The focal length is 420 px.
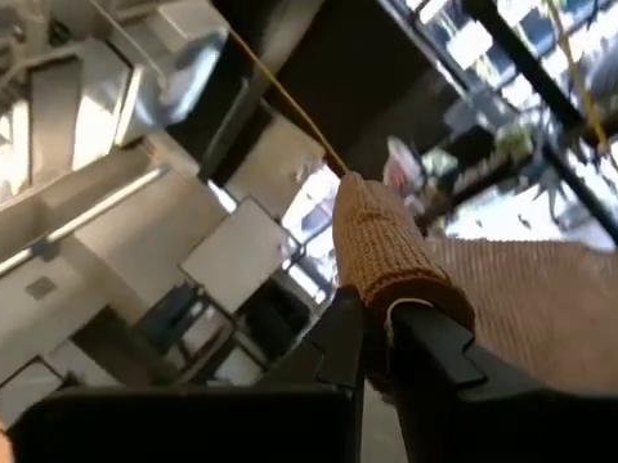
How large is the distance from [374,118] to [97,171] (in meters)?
2.807

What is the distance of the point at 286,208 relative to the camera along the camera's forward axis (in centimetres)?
479.6

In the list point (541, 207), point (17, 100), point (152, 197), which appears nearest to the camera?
point (17, 100)

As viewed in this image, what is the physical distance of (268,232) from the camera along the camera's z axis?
5.052 meters

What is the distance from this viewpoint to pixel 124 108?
11.484 feet

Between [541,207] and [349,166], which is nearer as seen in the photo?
[541,207]

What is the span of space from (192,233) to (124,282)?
901mm

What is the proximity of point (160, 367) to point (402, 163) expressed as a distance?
8.666 ft

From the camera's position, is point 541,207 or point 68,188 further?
point 68,188

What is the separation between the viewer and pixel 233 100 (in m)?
4.338

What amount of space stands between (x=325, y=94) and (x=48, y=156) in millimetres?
2262

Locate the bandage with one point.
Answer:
[390, 257]

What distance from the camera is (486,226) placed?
10.995 feet

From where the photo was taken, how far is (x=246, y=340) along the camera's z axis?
11.823 feet

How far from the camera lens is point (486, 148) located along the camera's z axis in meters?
2.075

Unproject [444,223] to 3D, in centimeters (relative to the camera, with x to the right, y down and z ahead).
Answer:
(118.1, -7.2, 353.9)

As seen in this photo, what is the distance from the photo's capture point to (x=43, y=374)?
10.849ft

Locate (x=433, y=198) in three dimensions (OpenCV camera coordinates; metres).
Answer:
(0.709, -0.186, 2.326)
